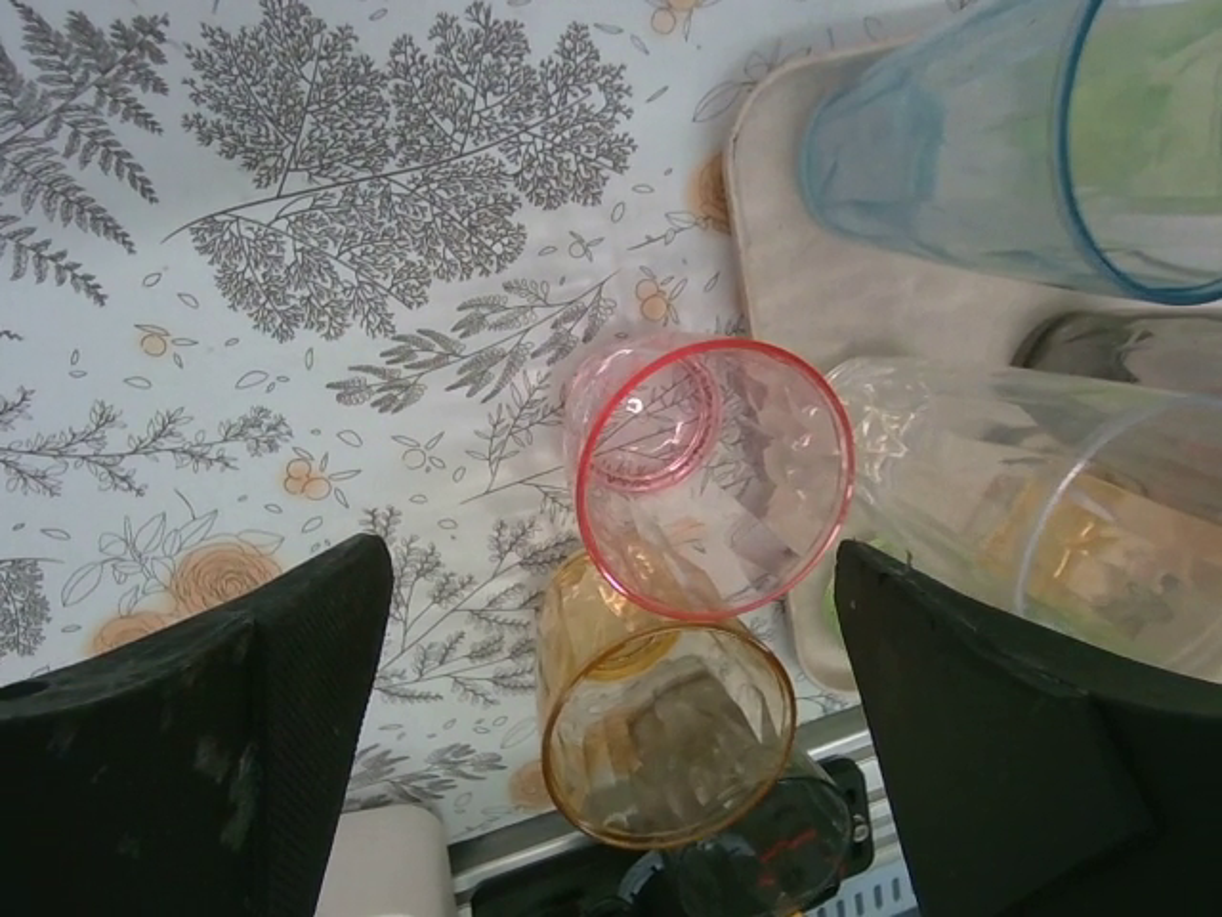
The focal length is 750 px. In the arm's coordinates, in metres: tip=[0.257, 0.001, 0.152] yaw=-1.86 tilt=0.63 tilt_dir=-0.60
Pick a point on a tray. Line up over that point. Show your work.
Tray: pixel (898, 306)
Going straight down, the gripper lands at: (567, 476)
Gap right in the image ≈ 0.151 m
Gap up in the image ≈ 0.037 m
Image right, in the arm's axes = (cos(yaw), sin(yaw)) = (cos(-1.86), sin(-1.86)) = (-0.285, -0.958)
Image up, in the arm's axes = (-sin(yaw), cos(yaw)) = (0.958, -0.285)
Move = gap right × image right + gap up × image up = 0.151 × (-0.285, -0.958) + 0.037 × (0.958, -0.285) = (-0.008, -0.155) m
Target = tip + move = (0.257, 0.001) + (-0.008, -0.155) = (0.249, -0.154) m
Distance to move = √((-0.008)² + (-0.155)²) = 0.155 m
Lined up before moving (within 0.02 m)? 0.155 ≥ 0.02, so no
